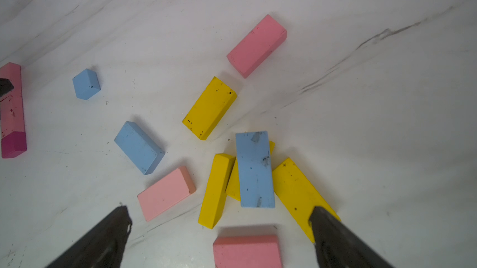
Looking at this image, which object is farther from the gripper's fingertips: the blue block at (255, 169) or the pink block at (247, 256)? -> pink block
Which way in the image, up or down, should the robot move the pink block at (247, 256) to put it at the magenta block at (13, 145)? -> up
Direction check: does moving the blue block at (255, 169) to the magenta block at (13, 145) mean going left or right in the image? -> left
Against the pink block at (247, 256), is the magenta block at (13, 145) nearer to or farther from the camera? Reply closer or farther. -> farther
